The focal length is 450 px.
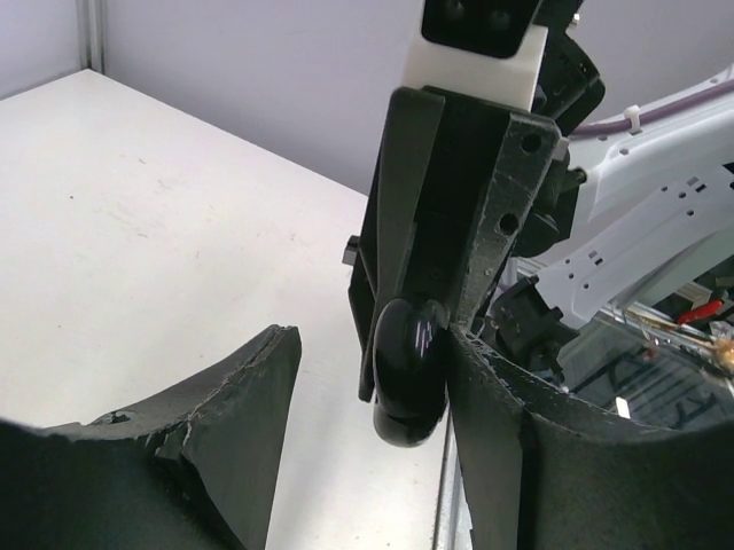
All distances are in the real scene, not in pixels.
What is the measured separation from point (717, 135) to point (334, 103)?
54.2cm

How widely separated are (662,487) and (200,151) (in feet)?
2.415

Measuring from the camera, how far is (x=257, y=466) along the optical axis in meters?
0.103

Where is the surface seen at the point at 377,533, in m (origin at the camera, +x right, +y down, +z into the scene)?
(0.009, 0.226, 0.398)

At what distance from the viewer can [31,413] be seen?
36.4 cm

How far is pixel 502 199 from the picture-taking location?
17.8 centimetres

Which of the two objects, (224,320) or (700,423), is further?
(700,423)

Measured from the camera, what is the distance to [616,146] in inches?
12.48

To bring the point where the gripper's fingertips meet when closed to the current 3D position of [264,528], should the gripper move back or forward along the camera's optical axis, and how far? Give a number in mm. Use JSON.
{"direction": "back", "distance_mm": 38}

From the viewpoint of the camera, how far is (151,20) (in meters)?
0.710

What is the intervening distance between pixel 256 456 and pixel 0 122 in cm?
70.3

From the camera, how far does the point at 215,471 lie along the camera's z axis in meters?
0.076

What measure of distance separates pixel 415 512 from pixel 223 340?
258 mm

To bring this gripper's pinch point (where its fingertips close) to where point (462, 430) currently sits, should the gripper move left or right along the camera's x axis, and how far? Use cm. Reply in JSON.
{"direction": "right", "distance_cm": 2.4}

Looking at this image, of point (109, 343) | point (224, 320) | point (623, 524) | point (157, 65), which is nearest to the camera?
point (623, 524)

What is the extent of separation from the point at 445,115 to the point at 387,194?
1.62 inches

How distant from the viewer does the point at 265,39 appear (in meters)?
0.690

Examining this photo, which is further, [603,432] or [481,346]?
[481,346]

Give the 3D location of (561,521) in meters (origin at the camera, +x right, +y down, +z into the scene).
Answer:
(0.027, 0.033, 0.061)

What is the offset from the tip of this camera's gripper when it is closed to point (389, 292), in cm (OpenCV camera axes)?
(0.8, -1.3, 2.5)

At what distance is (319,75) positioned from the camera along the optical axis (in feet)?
2.311

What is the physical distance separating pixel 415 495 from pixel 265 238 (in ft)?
1.196

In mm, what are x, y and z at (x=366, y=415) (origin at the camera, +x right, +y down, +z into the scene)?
(-1, 144, 477)

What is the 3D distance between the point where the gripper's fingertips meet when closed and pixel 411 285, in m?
0.048

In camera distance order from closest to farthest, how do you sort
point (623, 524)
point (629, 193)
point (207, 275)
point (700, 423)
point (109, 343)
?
1. point (623, 524)
2. point (629, 193)
3. point (109, 343)
4. point (207, 275)
5. point (700, 423)

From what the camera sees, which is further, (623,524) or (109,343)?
(109,343)

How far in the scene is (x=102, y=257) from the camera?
1.614 ft
